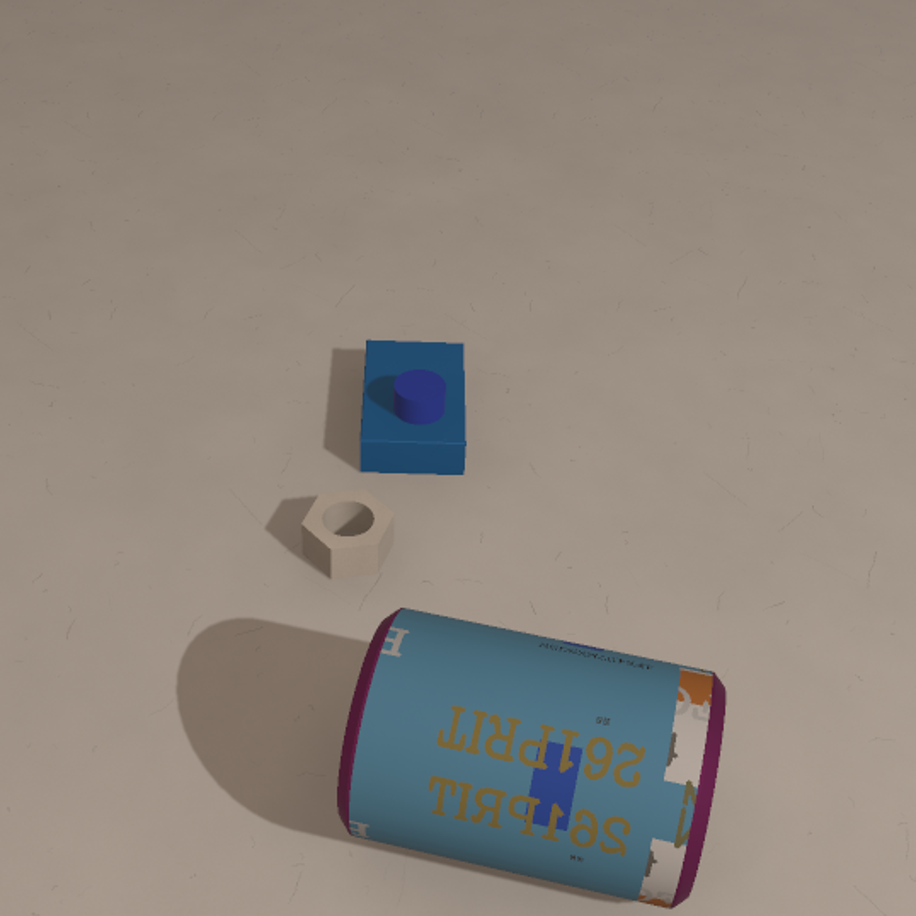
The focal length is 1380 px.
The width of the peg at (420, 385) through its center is 22 mm.
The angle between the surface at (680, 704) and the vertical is 88°.
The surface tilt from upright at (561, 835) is 18°.
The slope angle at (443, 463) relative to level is 90°.
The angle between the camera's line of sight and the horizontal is 41°.
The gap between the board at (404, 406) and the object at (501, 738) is 128 mm.
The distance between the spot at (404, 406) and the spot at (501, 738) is 213 mm.
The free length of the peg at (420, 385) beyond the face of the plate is 13 mm.
